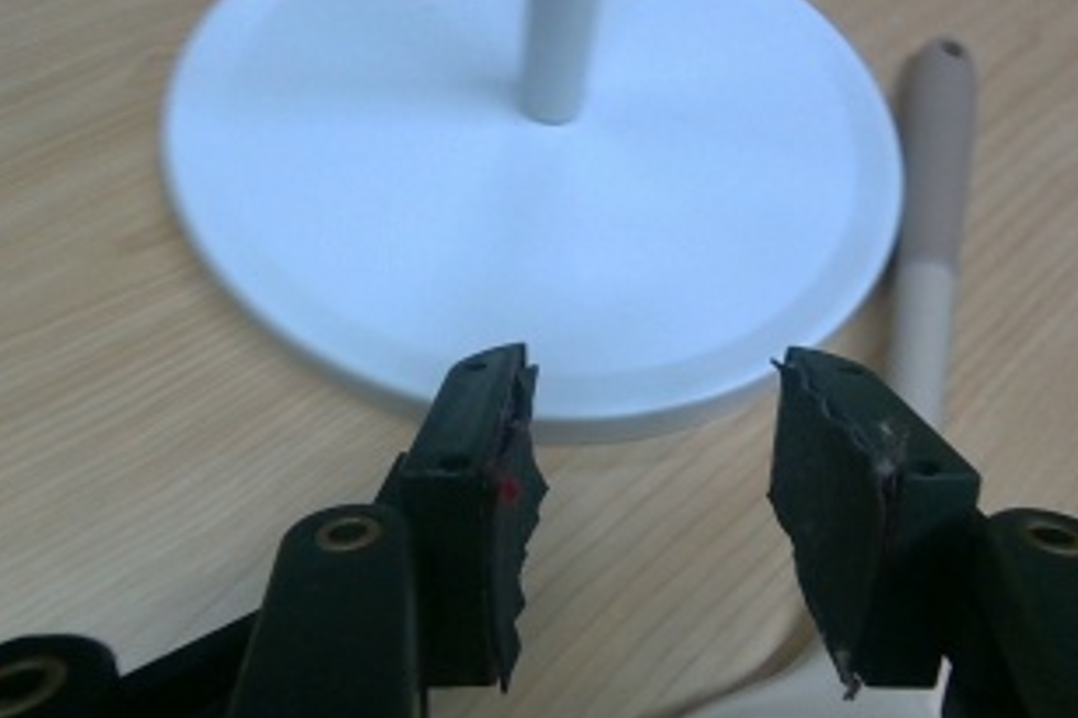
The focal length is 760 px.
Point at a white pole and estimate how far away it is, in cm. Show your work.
Position in the image: (554, 36)
Edges: (525, 37), (588, 47)
Apparent span = √((588 - 525)² + (47 - 37)²) = 64 px
Actual span ≈ 1.7 cm
Distance from the camera = focal length × actual span / apparent span = 760 × 1.7 / 64 = 20.2 cm
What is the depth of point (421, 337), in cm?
18.1
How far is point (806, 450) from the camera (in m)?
0.093
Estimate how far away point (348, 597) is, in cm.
6.3
